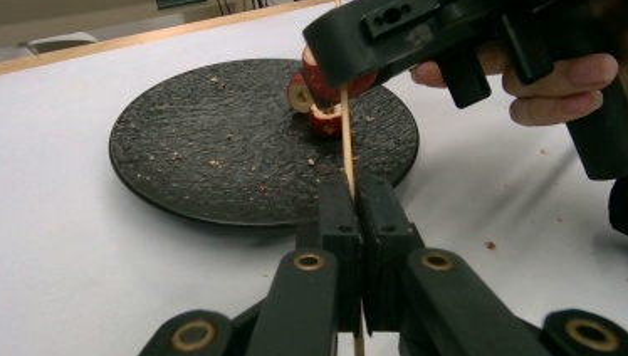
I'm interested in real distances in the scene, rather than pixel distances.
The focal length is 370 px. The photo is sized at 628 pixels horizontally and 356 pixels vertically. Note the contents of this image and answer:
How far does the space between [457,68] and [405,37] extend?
62 mm

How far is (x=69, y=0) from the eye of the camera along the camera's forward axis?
3.984 feet

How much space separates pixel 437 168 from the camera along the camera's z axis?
263 mm

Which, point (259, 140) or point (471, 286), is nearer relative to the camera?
point (471, 286)

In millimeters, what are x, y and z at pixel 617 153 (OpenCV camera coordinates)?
(140, -11, 167)

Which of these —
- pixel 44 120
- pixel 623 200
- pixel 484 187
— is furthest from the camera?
pixel 44 120

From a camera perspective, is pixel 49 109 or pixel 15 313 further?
pixel 49 109

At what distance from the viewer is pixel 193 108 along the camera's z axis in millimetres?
284

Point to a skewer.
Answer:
[346,140]

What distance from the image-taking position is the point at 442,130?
0.302 m

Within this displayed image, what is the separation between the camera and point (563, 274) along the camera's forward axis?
7.66 inches

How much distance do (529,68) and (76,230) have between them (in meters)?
0.237

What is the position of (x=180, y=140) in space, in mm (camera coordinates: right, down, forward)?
(-93, -26, 253)

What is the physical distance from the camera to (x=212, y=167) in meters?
0.236

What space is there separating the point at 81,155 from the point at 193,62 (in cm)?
16.5

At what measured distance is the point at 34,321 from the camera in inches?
6.43

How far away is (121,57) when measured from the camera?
382 mm

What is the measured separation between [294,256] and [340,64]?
0.260 ft
